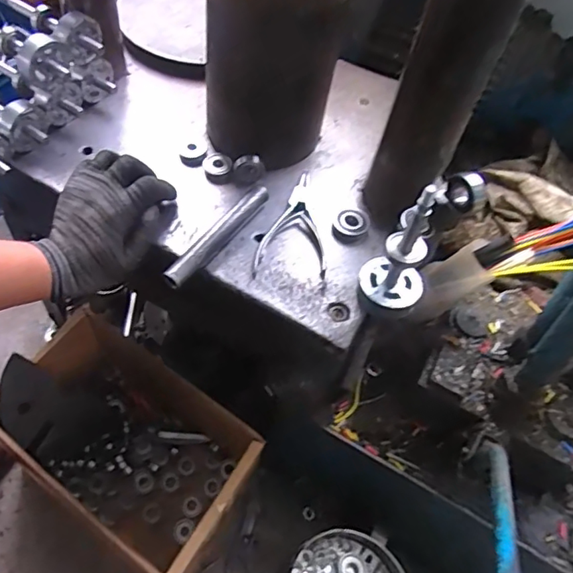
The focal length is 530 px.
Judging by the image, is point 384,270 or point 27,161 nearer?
point 384,270

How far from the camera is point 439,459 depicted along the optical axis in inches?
24.52

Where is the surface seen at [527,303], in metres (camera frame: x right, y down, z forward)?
(0.268, 0.015, 0.642)

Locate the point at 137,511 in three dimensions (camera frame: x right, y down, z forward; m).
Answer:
(-0.212, 0.313, 0.750)

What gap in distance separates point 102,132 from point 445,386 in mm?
454

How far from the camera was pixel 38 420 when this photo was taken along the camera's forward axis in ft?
2.241

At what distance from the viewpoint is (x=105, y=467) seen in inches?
29.97

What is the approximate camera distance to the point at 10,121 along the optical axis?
50.1 cm

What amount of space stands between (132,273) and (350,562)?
40.0 centimetres

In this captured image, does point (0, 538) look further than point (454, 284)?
Yes

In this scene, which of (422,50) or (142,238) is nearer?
(422,50)

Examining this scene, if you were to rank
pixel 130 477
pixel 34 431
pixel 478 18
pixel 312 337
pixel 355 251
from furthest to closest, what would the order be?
pixel 130 477 → pixel 34 431 → pixel 355 251 → pixel 312 337 → pixel 478 18

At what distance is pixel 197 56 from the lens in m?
0.634

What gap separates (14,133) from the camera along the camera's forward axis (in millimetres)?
514

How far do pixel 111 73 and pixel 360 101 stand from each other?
0.308 meters

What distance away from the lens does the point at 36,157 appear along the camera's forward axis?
543 millimetres

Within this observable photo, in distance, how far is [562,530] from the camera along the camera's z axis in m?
0.606

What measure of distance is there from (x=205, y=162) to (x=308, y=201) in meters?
0.119

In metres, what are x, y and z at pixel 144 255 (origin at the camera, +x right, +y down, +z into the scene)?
(-0.139, -0.031, 0.499)

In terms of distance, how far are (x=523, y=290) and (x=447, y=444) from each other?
0.195m

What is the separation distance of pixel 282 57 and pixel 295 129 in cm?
10.1

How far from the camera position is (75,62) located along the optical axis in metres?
0.545

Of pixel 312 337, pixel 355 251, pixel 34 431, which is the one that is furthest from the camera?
pixel 34 431
